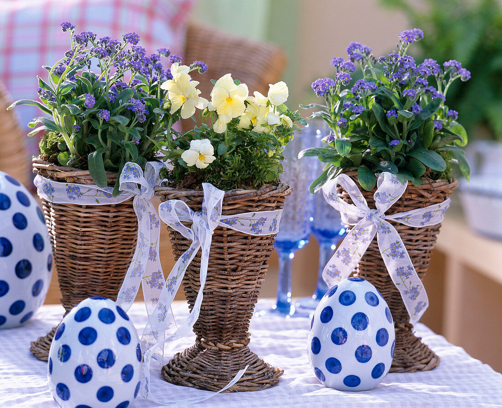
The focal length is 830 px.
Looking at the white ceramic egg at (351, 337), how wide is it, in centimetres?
I'd say 7.6 centimetres.
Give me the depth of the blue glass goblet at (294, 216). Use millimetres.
The blue glass goblet at (294, 216) sits about 953 millimetres away.
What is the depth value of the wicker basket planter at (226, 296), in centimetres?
Around 74.6 centimetres.
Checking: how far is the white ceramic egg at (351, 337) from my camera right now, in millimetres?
It's roughly 731 millimetres from the lens.
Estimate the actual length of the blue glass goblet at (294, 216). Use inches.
I'd put the blue glass goblet at (294, 216) at 8.5 inches.
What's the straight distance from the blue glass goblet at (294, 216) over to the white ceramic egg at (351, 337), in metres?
Roughly 0.248 metres in a straight line.
